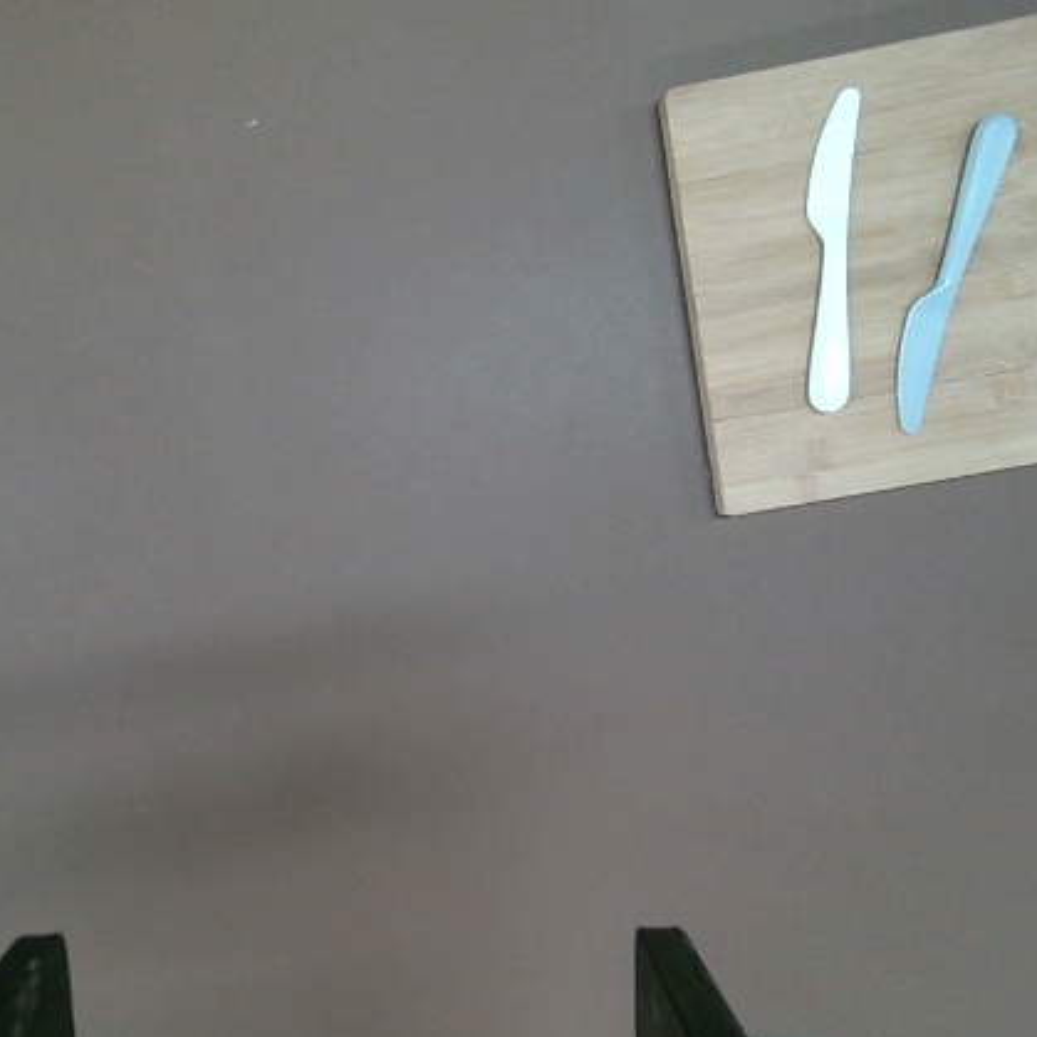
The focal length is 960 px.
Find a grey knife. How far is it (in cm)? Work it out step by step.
Location: (991, 147)
Endpoints: (898, 416), (999, 114)
Apparent size = sqrt((999 - 898)^2 + (416 - 114)^2) = 318 px
Actual size: about 16.9 cm
Distance from the camera = focal length * actual size / apparent size = 960 * 16.9 / 318 = 51.0 cm
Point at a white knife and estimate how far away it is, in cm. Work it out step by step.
Location: (837, 142)
Endpoints: (824, 412), (835, 102)
Apparent size = sqrt((835 - 824)^2 + (412 - 102)^2) = 310 px
Actual size: about 16.8 cm
Distance from the camera = focal length * actual size / apparent size = 960 * 16.8 / 310 = 52.0 cm
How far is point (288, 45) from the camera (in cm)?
53.8
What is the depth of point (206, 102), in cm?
54.4
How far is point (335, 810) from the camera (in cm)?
59.6
